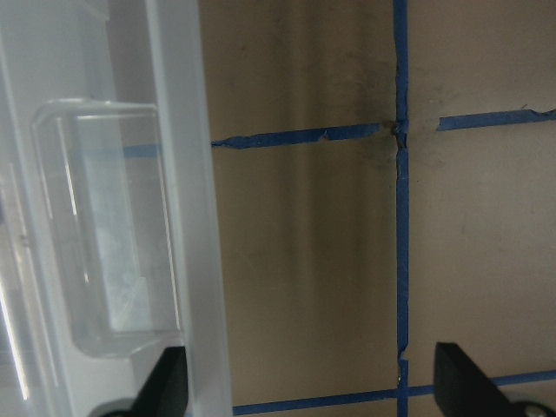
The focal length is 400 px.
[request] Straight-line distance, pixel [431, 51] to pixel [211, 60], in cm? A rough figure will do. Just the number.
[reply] 16
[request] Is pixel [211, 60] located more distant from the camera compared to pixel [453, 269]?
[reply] No.
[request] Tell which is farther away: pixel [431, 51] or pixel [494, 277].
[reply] pixel [494, 277]
